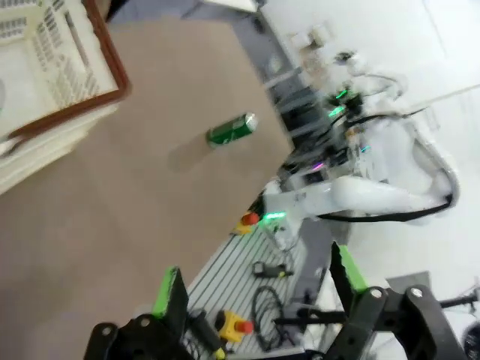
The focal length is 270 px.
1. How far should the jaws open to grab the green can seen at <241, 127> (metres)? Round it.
0.05 metres
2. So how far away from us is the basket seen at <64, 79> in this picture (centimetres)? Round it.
32 centimetres
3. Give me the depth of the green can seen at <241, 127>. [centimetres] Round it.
62 centimetres
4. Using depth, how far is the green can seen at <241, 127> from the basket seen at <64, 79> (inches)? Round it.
16 inches
